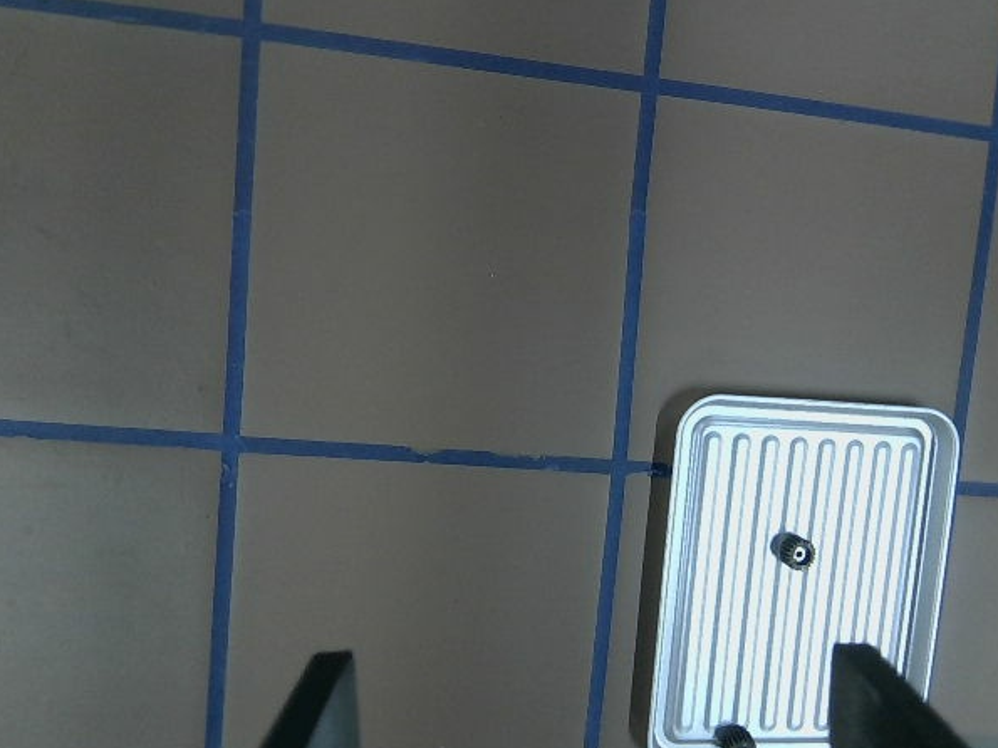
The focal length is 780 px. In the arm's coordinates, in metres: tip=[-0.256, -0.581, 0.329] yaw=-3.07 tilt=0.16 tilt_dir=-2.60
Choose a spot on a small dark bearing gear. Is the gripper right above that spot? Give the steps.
Small dark bearing gear: at (797, 552)
Spot straight below the gripper: (474, 457)
Error right in the image ≈ 0.213 m
Error up in the image ≈ -0.072 m
Image right, in the arm's axes = (cos(yaw), sin(yaw)) = (cos(-3.07), sin(-3.07)) = (-0.997, -0.072)
Image up, in the arm's axes = (-sin(yaw), cos(yaw)) = (0.072, -0.997)
Move = error right × image right + error up × image up = 0.213 × (-0.997, -0.072) + (-0.072) × (0.072, -0.997) = (-0.218, 0.056) m
Target = tip + move = (-0.256, -0.581) + (-0.218, 0.056) = (-0.474, -0.525) m
Length of the move = √((-0.218)² + 0.056²) = 0.225 m
Lined up (within 0.02 m)? 0.225 ≥ 0.02, so no
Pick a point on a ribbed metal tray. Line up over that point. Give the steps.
Ribbed metal tray: at (861, 485)
Spot straight below the gripper: (474, 457)
Error right in the image ≈ 0.261 m
Error up in the image ≈ -0.030 m
Image right, in the arm's axes = (cos(yaw), sin(yaw)) = (cos(-3.07), sin(-3.07)) = (-0.997, -0.072)
Image up, in the arm's axes = (-sin(yaw), cos(yaw)) = (0.072, -0.997)
Move = error right × image right + error up × image up = 0.261 × (-0.997, -0.072) + (-0.030) × (0.072, -0.997) = (-0.262, 0.011) m
Target = tip + move = (-0.256, -0.581) + (-0.262, 0.011) = (-0.518, -0.570) m
Length of the move = √((-0.262)² + 0.011²) = 0.262 m
Lined up to begin with (within 0.02 m)? 0.262 ≥ 0.02, so no
